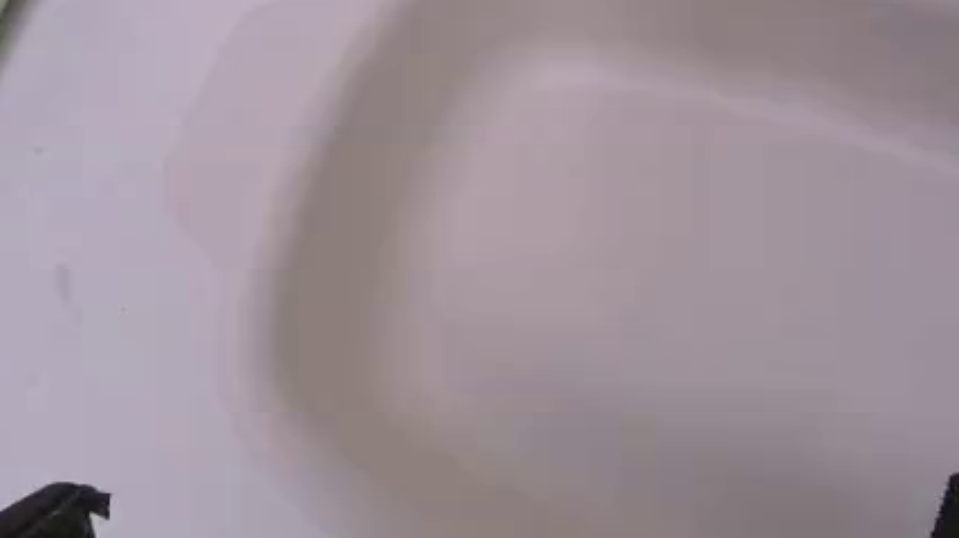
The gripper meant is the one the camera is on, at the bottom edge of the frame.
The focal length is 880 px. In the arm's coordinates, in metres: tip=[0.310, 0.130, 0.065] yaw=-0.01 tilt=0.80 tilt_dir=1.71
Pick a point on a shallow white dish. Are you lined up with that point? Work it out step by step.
Shallow white dish: at (301, 335)
Where the gripper would land, going straight down: (592, 524)
Offset right in the image ≈ -0.057 m
Offset up in the image ≈ 0.036 m
Image right, in the arm's axes = (cos(yaw), sin(yaw)) = (cos(-0.01), sin(-0.01)) = (1.000, -0.010)
Image up, in the arm's axes = (-sin(yaw), cos(yaw)) = (0.010, 1.000)
Move = offset right × image right + offset up × image up = -0.057 × (1.000, -0.010) + 0.036 × (0.010, 1.000) = (-0.057, 0.037) m
Goal = tip + move = (0.310, 0.130) + (-0.057, 0.037) = (0.253, 0.167) m
Length of the move = √((-0.057)² + 0.037²) = 0.068 m
Lined up (within 0.02 m)? 0.068 ≥ 0.02, so no
